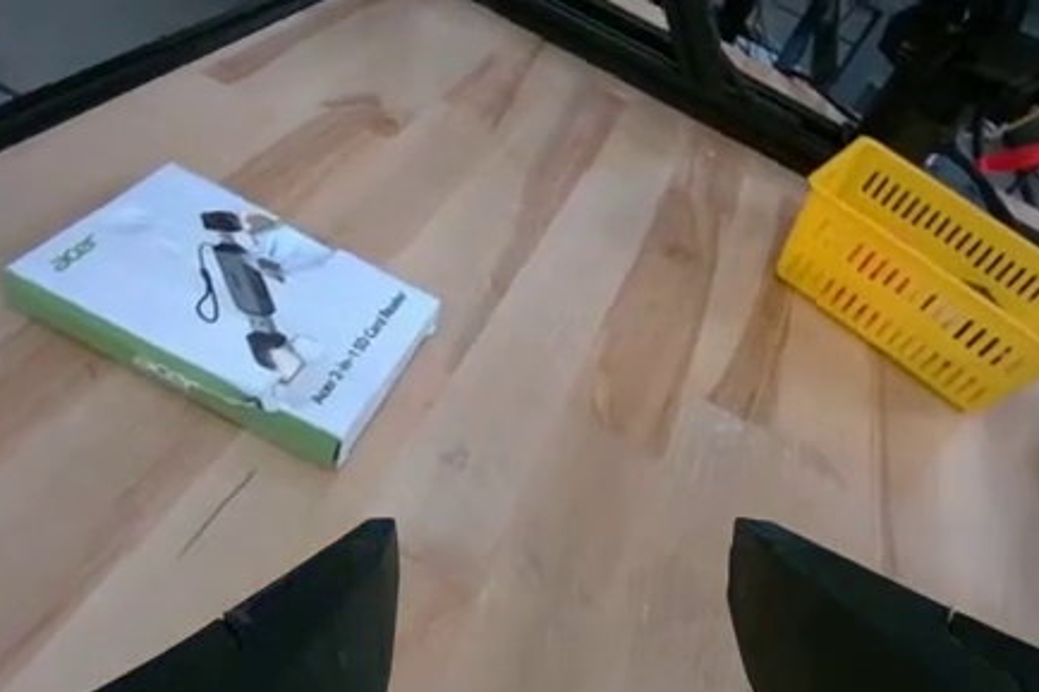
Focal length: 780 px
<question>Estimate depth: the box located at column 247, row 312. Give it in cm. Answer in a sentence.</question>
<answer>I'd estimate 25.1 cm.</answer>
<question>How long is the box located at column 247, row 312 physically (cm)? Tell me briefly.</question>
<answer>Somewhere around 11.4 cm.</answer>
<question>If you measured straight from the box located at column 247, row 312 to the yellow basket located at column 906, row 262 with a ruler, what would you get (cm)? Tell me briefly.</question>
<answer>Around 30.6 cm, point to point.</answer>
